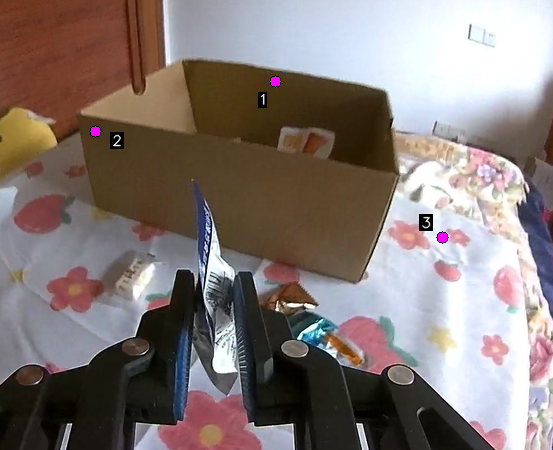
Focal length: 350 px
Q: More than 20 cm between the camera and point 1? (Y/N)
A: Y.
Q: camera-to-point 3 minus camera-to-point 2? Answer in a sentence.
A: It's 10.3 cm farther away.
